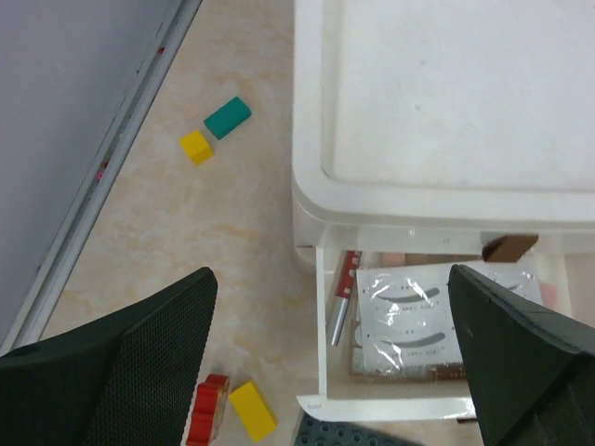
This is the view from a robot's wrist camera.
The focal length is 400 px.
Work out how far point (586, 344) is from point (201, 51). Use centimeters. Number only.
52.1
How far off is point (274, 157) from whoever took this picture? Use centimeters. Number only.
46.9
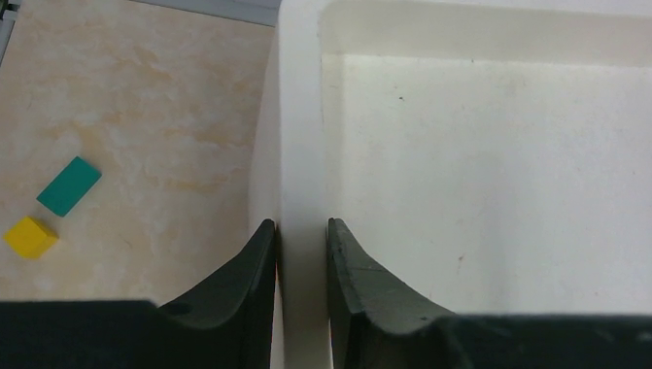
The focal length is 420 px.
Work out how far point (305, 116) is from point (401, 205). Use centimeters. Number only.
5.9
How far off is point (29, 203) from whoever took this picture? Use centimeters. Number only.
35.5
